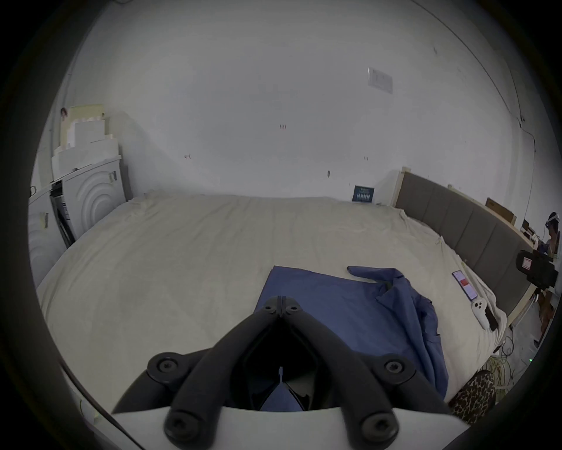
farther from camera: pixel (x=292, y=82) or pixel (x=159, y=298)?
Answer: Pixel (x=292, y=82)
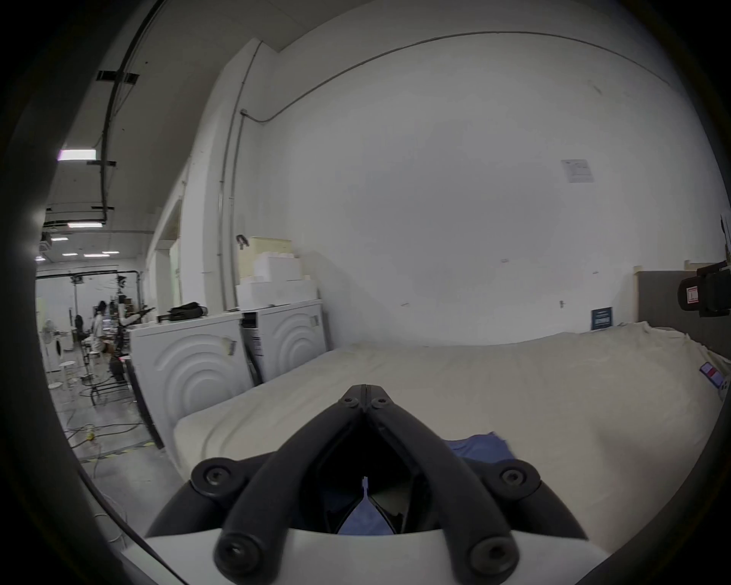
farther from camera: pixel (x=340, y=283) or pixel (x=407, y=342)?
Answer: Pixel (x=340, y=283)
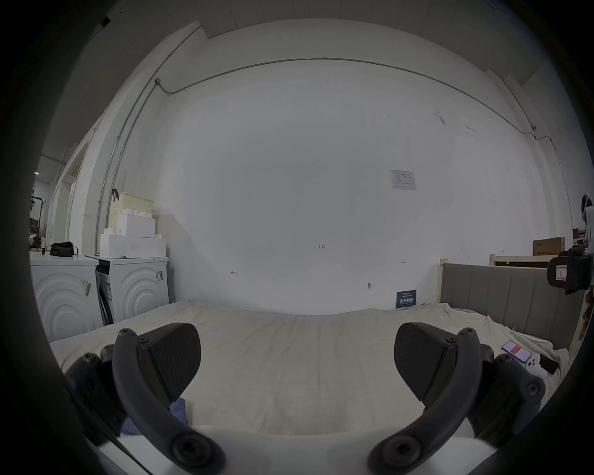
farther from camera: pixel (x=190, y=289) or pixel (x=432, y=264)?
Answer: Pixel (x=190, y=289)
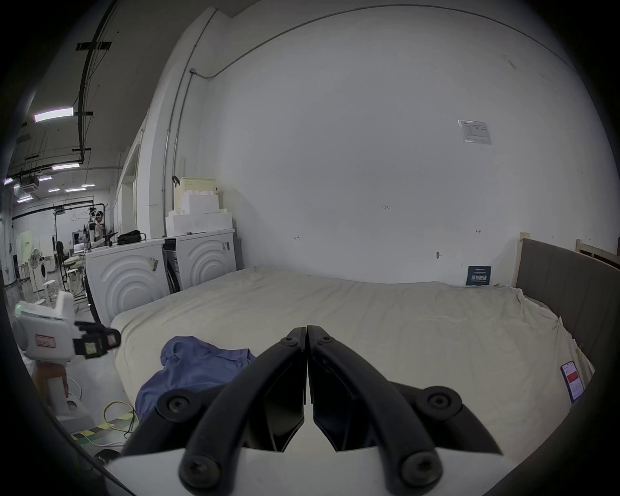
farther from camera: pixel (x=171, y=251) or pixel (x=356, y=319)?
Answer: Pixel (x=171, y=251)
